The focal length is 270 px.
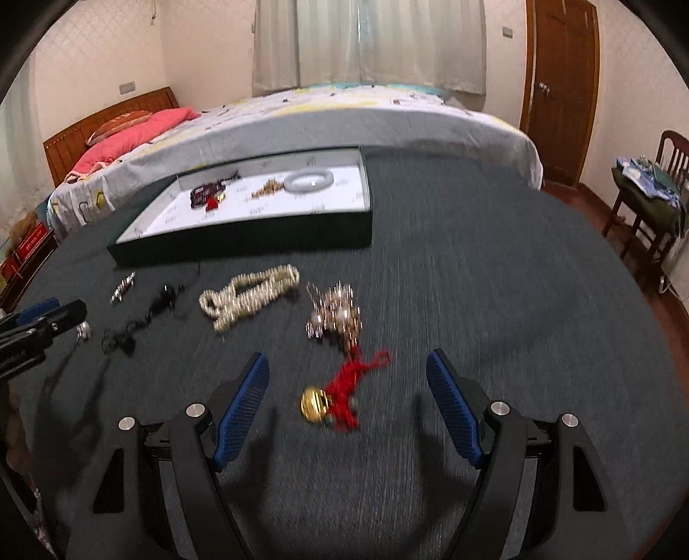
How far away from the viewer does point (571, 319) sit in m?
0.161

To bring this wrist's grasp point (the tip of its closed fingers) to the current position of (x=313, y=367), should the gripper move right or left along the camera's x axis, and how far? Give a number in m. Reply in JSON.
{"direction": "left", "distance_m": 0.022}

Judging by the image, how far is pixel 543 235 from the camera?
0.800ft

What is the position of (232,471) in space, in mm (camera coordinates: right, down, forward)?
(-63, 99, 108)

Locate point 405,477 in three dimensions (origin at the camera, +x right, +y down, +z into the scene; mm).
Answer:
(29, 94, 106)

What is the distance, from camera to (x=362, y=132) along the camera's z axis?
48.5 cm

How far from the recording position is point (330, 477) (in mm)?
108

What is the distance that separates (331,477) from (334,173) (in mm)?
361

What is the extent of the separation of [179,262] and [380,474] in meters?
0.264

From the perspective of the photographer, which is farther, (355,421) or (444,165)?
(444,165)

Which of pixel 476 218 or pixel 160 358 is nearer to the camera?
pixel 160 358

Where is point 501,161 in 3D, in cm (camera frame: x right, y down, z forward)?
(34.4, -28.6, 47.1)

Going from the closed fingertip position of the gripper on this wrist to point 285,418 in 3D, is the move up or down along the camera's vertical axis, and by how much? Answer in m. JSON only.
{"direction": "down", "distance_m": 0.036}

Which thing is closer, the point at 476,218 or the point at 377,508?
the point at 377,508

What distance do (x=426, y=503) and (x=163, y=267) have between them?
30.4cm

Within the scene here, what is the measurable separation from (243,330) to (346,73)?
187.9cm

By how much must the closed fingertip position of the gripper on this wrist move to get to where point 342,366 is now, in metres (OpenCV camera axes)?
(-0.005, 0.010, 0.024)

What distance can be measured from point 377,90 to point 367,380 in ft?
4.735

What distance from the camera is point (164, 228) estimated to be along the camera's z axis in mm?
292

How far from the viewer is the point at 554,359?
0.459ft

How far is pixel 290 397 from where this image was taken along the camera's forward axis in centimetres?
14.1

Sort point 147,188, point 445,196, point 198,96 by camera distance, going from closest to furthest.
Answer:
point 445,196 → point 147,188 → point 198,96

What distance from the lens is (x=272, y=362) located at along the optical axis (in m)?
0.158

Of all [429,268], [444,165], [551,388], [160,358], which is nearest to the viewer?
[551,388]

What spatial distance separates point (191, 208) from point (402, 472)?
39.7 cm

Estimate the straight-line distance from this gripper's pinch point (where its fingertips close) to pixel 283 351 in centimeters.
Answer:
5.4

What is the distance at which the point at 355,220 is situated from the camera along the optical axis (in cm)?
21.7
